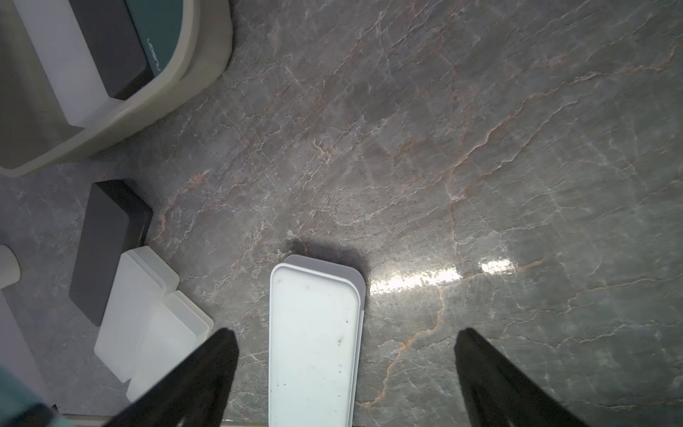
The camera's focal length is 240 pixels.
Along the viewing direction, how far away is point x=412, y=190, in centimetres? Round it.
about 20 cm

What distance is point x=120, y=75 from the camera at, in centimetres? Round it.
about 23 cm

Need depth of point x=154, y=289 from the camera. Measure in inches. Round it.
about 11 in

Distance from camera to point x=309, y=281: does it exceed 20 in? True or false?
false

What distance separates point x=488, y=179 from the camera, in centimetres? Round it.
about 18 cm

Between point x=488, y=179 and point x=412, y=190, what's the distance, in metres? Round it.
about 0.06 m

